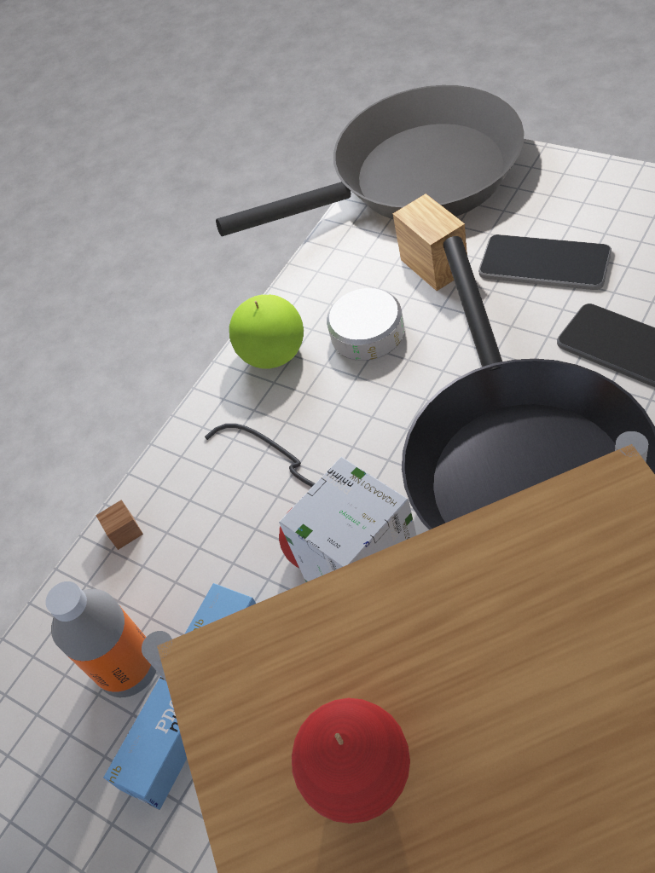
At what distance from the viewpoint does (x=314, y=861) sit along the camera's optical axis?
476 mm

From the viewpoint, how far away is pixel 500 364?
0.945 metres

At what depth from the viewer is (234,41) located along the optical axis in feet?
9.794

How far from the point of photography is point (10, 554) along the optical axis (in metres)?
1.972

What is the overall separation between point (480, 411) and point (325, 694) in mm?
494

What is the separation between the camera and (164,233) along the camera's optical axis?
2.494 meters

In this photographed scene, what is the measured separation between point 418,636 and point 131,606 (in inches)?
17.84

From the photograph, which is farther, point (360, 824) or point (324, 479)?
point (324, 479)

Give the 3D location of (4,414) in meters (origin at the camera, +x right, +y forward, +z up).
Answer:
(-0.767, 2.213, 0.052)

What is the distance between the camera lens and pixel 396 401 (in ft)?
3.280

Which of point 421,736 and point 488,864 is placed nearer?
point 488,864

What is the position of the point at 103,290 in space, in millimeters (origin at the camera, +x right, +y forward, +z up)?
(-578, 2406, 378)

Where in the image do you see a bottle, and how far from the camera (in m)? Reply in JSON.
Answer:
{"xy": [99, 638], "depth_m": 0.777}

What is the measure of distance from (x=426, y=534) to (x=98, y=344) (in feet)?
6.070

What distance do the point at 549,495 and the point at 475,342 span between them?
41.9cm

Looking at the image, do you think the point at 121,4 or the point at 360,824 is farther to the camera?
the point at 121,4

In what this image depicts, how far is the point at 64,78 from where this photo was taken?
304.8 centimetres

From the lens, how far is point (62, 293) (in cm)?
242.8
